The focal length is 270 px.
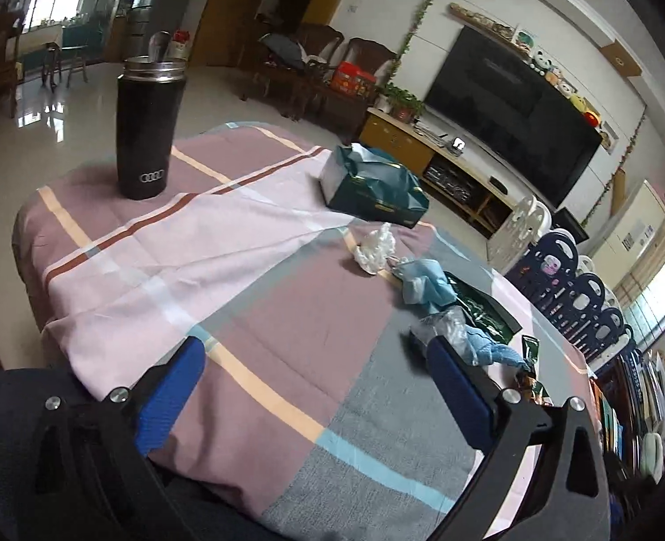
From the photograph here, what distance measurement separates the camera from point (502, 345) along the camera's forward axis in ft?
0.90

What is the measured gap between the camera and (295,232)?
0.993 feet

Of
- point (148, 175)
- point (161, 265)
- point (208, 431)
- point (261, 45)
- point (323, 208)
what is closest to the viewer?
point (208, 431)

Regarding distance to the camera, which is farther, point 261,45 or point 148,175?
point 261,45

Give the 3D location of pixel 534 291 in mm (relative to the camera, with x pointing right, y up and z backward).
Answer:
(1253, -138, -1338)

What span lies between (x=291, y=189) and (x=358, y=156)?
10.9 centimetres

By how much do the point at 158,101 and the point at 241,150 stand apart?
23.2cm

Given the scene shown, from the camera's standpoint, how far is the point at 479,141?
206.1 cm

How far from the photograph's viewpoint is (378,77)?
2166 mm

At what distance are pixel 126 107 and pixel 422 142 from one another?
2195 mm

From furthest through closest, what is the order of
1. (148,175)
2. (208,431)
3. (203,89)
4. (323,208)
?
(203,89) > (323,208) > (148,175) > (208,431)

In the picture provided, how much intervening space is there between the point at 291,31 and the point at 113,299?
3229mm

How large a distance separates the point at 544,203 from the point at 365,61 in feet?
7.38

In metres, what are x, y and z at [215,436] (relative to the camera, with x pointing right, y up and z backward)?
(-0.072, -0.107, -0.139)

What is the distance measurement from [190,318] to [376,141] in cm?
228.5

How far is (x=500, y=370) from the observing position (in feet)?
0.99

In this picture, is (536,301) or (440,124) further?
(440,124)

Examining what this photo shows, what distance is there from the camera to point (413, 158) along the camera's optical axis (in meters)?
2.05

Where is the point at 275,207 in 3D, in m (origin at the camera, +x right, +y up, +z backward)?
(-0.069, 0.077, -0.321)

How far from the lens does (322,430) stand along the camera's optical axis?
0.17 metres

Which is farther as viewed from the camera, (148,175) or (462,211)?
(462,211)

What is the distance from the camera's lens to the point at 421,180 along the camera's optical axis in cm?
225.1

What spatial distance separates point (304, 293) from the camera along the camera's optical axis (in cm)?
25.8
